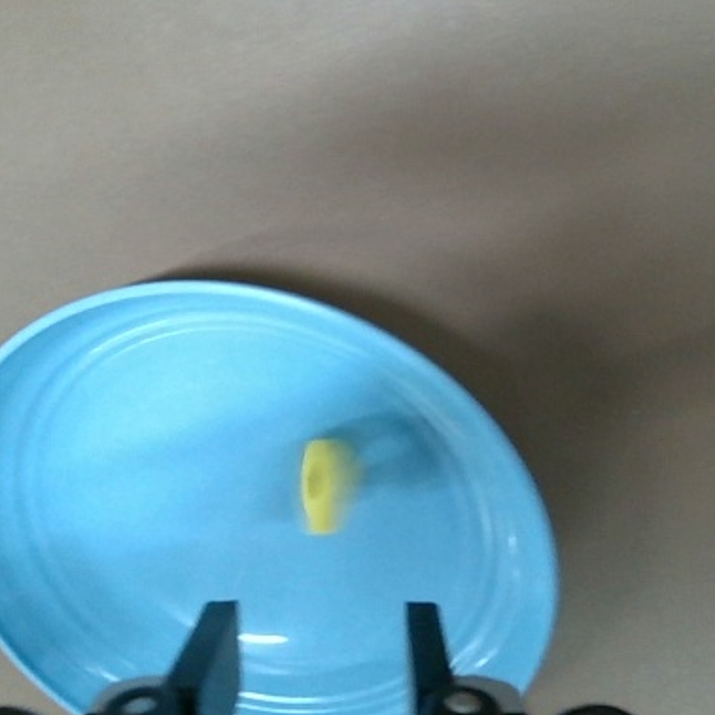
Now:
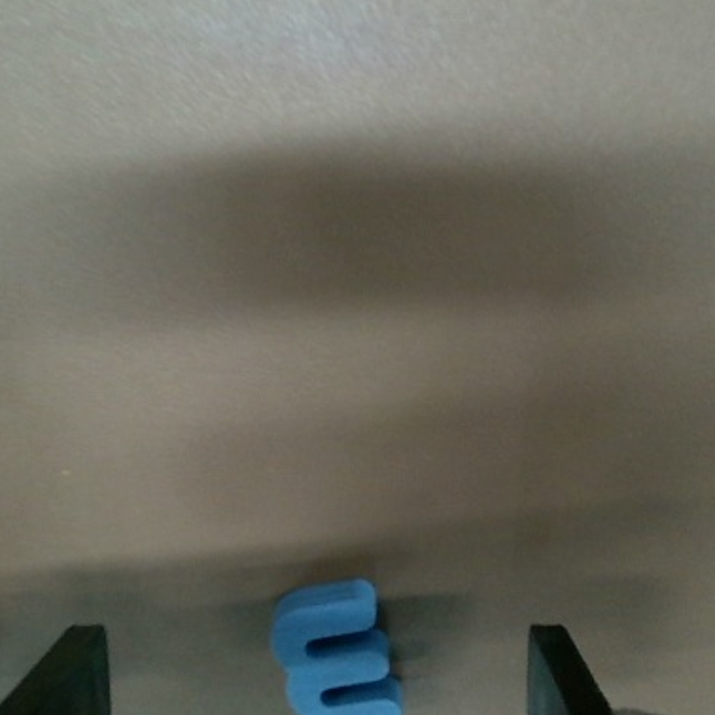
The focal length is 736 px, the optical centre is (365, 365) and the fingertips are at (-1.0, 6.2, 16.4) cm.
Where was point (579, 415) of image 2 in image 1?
out of view
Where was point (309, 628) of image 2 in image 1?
out of view
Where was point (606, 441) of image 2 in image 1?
out of view
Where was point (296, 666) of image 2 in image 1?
out of view
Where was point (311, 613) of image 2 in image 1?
out of view
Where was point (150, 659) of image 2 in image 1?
[709, 531]
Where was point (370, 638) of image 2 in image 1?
out of view
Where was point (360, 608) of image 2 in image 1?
out of view
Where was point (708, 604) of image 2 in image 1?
out of view
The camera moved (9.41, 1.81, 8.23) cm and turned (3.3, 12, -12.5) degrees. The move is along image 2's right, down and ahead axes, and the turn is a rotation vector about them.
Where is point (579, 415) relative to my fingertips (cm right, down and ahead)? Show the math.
Match in image 1: out of view, so can't triangulate
Depth ~ 14.7 cm
Right of the camera = (x - centre x) * depth / focal length = (579 - 365) * 14.7 / 736 = 4.3 cm
Down from the camera = (y - centre y) * depth / focal length = (415 - 365) * 14.7 / 736 = 1.0 cm
Offset = (right, down, depth) - fingertips = (4.3, 1.0, 14.7) - (-1.0, 6.2, 16.4) = (5.3, -5.2, -1.7) cm
Between the fingers? no
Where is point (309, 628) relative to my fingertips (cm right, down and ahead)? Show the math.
Match in image 1: out of view, so can't triangulate
Depth ~ 15.5 cm
Right of the camera = (x - centre x) * depth / focal length = (309 - 365) * 15.5 / 736 = -1.2 cm
Down from the camera = (y - centre y) * depth / focal length = (628 - 365) * 15.5 / 736 = 5.5 cm
Offset = (right, down, depth) - fingertips = (-1.2, 5.5, 15.5) - (-1.0, 6.2, 16.4) = (-0.2, -0.7, -0.9) cm
Between the fingers? yes
